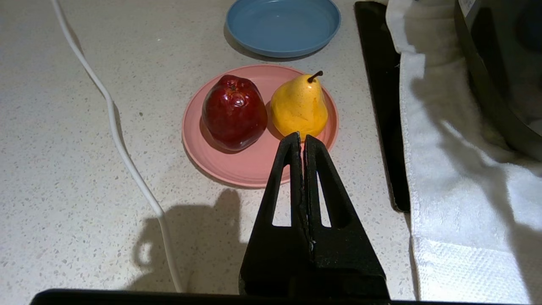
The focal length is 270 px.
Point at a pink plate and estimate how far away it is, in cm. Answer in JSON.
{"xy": [241, 168], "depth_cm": 30.0}
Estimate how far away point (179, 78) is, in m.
0.38
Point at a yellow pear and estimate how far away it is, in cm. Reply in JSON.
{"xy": [298, 104], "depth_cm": 27.6}
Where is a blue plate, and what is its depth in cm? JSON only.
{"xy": [283, 29], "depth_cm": 44.9}
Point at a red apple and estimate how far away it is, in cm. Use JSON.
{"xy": [234, 113], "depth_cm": 26.1}
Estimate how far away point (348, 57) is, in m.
0.42
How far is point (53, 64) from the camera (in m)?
0.39
